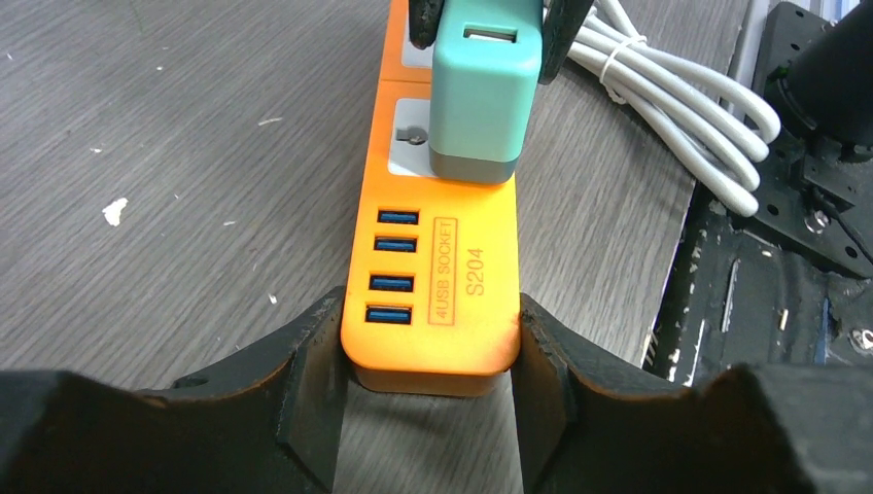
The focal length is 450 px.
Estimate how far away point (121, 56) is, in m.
0.179
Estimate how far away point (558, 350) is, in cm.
9.4
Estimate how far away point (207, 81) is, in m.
0.182
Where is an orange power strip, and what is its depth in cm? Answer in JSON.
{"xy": [428, 333], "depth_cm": 11.8}
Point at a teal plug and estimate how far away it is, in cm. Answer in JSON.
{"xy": [489, 33], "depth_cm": 10.5}
